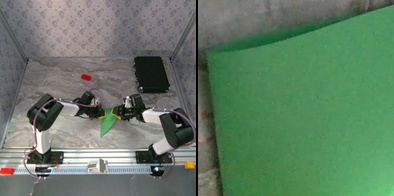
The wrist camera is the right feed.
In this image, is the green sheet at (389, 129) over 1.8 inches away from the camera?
Yes
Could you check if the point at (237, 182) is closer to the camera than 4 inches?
Yes
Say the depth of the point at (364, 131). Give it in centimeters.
Approximately 8.0 centimeters.
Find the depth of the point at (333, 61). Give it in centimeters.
That's 7.0 centimeters.
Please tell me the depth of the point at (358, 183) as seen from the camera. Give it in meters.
That's 0.084 meters.
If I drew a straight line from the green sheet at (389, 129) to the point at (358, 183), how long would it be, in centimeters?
Best guess: 1.3 centimeters.
